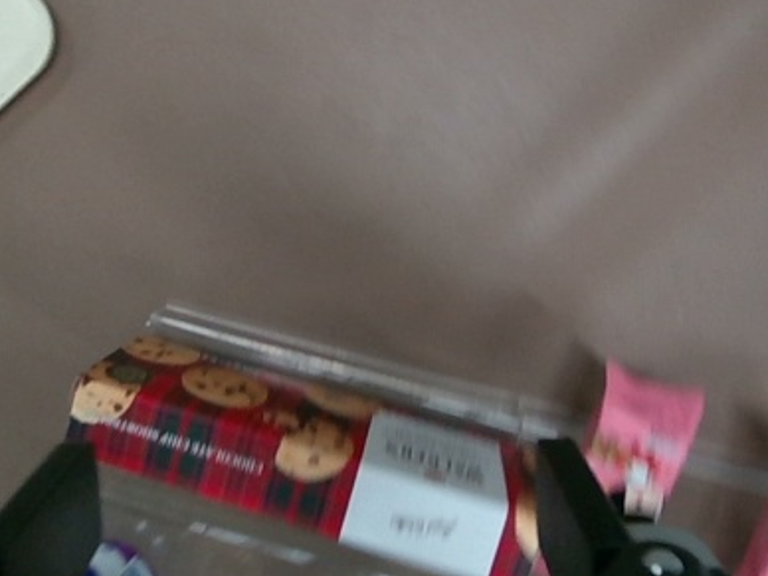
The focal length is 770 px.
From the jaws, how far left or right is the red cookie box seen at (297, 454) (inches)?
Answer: 1.1 inches to the left.
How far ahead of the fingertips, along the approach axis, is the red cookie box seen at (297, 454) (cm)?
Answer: 19.7 centimetres ahead.
